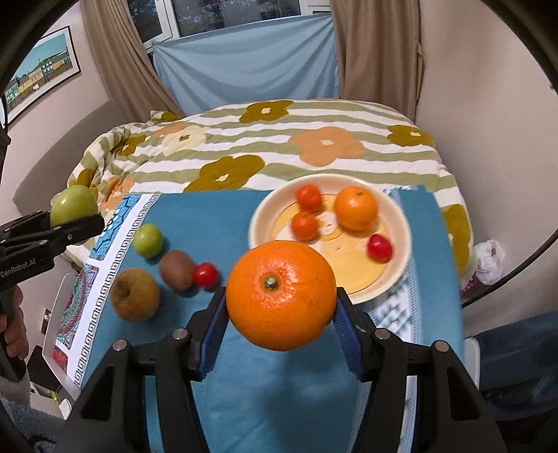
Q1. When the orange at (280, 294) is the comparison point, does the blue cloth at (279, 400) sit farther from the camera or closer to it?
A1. farther

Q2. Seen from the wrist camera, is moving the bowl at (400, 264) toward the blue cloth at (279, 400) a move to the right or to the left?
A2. left

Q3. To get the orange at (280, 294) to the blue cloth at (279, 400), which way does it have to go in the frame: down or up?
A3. down

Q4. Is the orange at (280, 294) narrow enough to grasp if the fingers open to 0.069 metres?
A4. yes

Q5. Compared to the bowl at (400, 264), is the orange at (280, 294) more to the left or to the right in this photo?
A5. left

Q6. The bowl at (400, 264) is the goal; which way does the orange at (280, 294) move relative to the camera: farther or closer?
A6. farther

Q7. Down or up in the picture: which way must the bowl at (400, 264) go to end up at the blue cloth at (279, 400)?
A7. down

